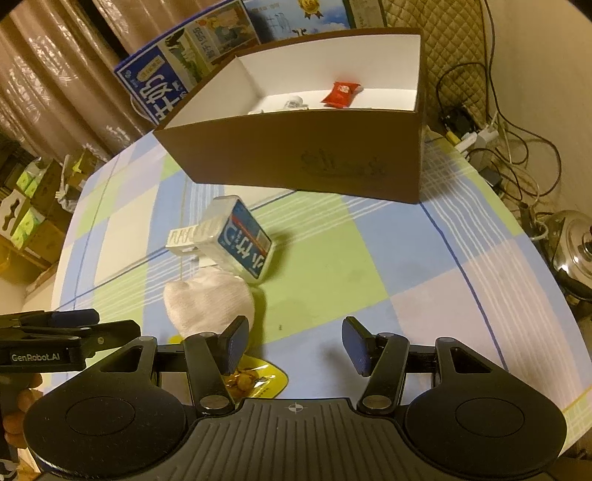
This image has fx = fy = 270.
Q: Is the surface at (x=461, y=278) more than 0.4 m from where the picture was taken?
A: no
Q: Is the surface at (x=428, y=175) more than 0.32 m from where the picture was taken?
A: no
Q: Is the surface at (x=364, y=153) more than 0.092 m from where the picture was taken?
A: yes
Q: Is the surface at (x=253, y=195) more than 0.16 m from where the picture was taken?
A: yes
